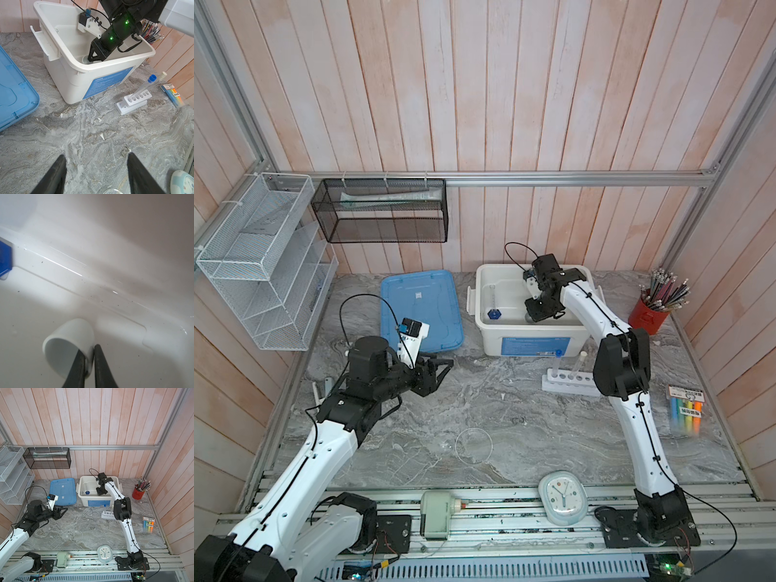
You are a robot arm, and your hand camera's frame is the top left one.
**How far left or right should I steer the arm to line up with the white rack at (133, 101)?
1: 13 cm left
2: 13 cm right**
2

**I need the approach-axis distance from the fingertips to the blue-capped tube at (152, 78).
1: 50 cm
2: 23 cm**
2

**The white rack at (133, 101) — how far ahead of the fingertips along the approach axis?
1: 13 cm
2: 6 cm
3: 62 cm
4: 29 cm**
4

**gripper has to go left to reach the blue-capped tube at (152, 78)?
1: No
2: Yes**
1

